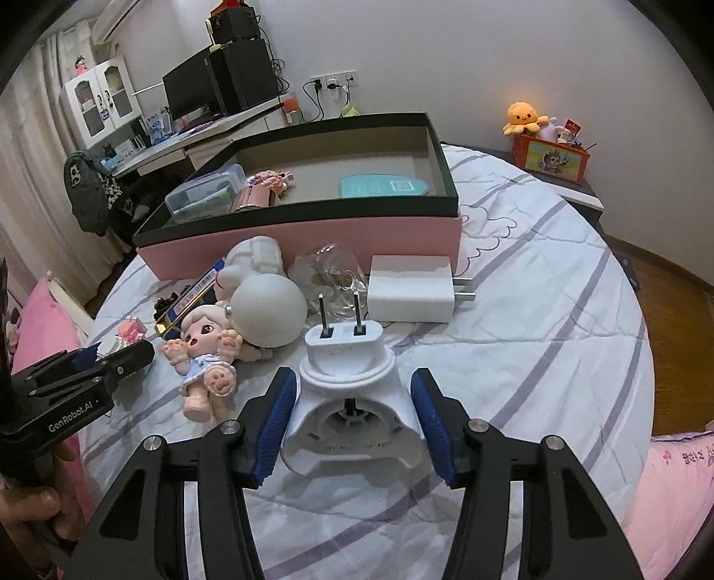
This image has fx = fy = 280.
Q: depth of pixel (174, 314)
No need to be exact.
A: 7 inches
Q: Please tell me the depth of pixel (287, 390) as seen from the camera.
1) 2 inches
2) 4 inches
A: 2)
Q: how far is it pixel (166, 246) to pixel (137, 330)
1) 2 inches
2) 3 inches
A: 2)
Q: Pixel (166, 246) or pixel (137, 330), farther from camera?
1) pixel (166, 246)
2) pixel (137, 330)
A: 1)
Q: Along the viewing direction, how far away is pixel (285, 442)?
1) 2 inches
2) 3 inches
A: 2)
